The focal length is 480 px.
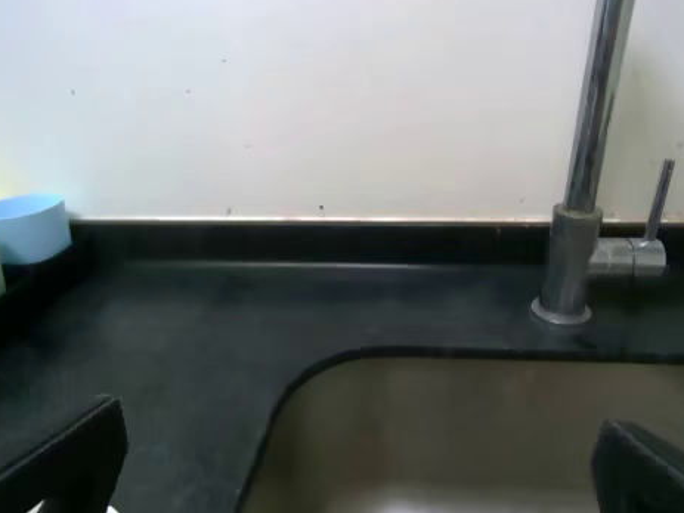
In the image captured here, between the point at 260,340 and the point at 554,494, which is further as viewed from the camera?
the point at 260,340

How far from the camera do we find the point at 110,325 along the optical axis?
39.7 centimetres

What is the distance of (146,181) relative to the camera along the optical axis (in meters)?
0.48

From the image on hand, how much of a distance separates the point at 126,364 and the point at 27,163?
27.1 cm

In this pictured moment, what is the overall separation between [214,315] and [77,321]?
0.12 meters

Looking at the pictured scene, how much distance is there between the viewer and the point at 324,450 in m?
0.28

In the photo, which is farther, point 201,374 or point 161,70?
point 161,70

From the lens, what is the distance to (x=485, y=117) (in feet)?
1.36

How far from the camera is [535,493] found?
241 mm

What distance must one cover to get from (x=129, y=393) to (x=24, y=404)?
0.230ft

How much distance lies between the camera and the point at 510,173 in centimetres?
43.1

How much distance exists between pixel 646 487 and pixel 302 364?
0.27 meters

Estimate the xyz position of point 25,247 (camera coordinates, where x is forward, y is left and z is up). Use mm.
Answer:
(443, 284, 8)

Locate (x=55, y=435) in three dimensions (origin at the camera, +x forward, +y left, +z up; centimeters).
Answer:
(7.7, 4.5, -2.8)

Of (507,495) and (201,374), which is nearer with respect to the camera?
(507,495)

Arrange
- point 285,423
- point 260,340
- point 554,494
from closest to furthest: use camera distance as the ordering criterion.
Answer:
point 554,494 < point 285,423 < point 260,340

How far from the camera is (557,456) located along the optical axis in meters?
0.26

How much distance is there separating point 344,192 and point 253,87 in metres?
0.12

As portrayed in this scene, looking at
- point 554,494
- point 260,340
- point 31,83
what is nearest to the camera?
point 554,494

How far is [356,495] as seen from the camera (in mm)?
249

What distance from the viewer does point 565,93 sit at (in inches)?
15.69

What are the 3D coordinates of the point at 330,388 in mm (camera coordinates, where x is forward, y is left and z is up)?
(315, 7, -86)

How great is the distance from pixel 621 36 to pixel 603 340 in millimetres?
197
